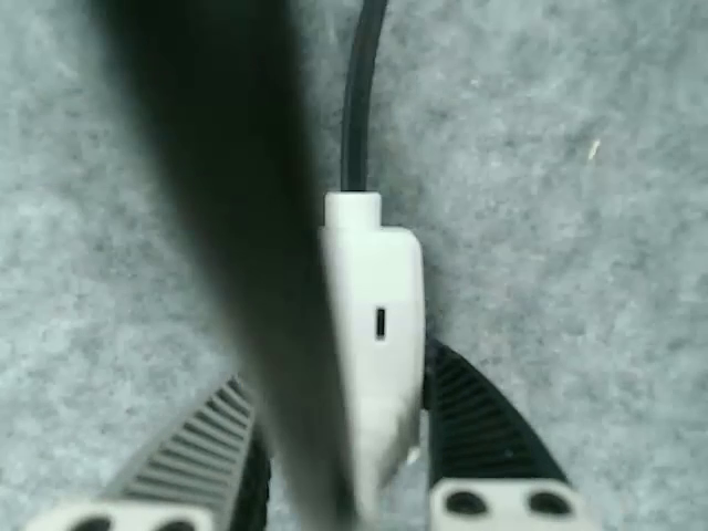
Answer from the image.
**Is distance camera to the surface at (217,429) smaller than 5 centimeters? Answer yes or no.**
no

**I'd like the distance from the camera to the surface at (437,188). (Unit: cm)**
11.2 centimeters

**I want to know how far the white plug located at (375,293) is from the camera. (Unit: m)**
0.099 meters

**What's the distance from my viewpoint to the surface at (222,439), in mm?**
91 millimeters

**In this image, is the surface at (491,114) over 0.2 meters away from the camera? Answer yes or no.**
no

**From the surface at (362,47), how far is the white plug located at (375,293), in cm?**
5.1 centimeters

